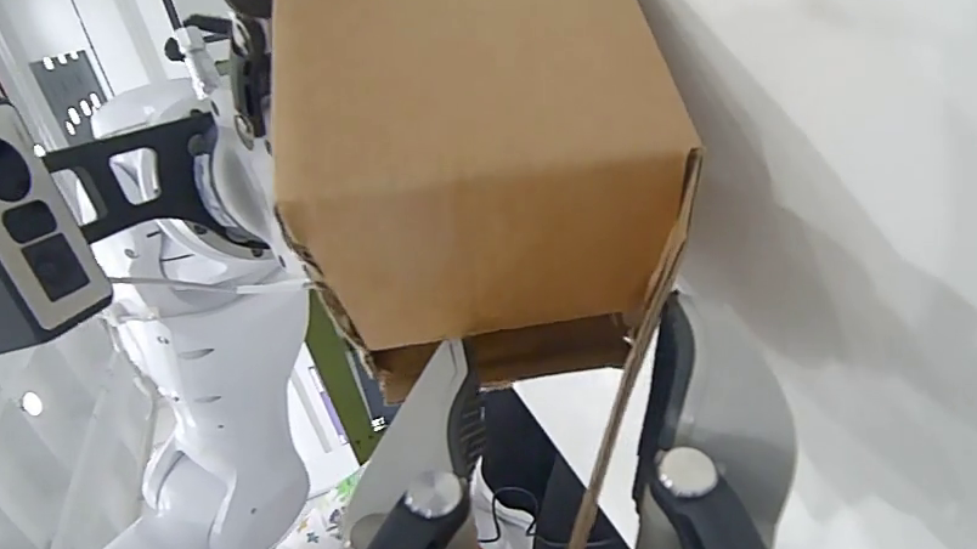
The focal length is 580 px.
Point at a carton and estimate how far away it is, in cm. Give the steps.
Location: (461, 128)
Edge pixels: (274, 179), (698, 137)
Apparent size = √((698 − 274)² + (179 − 137)²) = 426 px
Real size ≈ 7.4 cm
Distance from the camera = focal length × real size / apparent size = 580 × 7.4 / 426 = 10.1 cm
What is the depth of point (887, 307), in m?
0.112
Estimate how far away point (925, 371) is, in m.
0.109
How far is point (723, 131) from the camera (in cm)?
13.7
